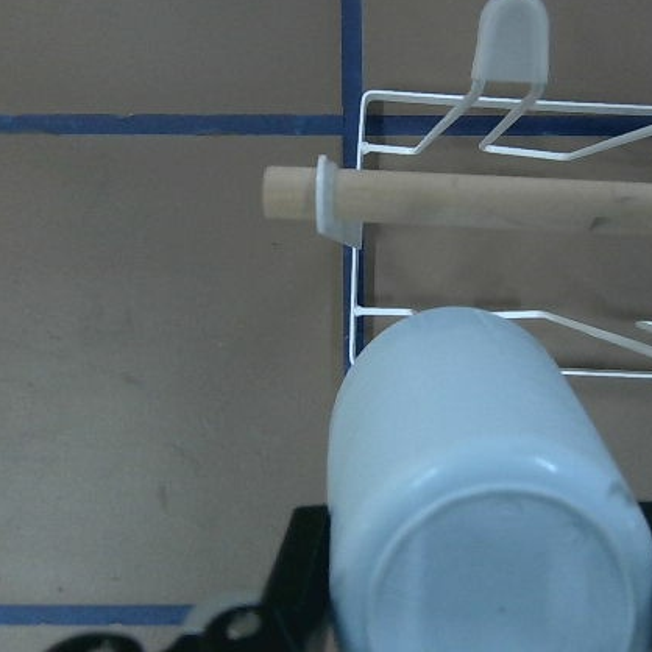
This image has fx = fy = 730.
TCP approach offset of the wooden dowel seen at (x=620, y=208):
3.0 cm
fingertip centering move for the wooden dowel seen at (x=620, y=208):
3.7 cm to the right / 7.2 cm up
